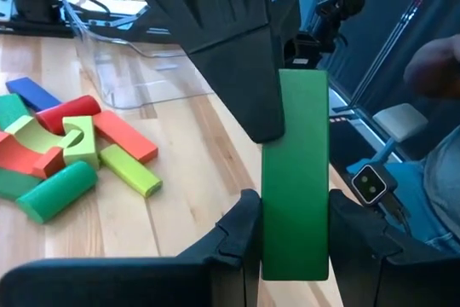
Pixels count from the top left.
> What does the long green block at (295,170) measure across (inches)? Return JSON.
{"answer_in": 0.9}
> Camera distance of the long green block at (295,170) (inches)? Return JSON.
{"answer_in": 3.8}
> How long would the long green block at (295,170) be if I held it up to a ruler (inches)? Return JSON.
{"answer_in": 2.9}
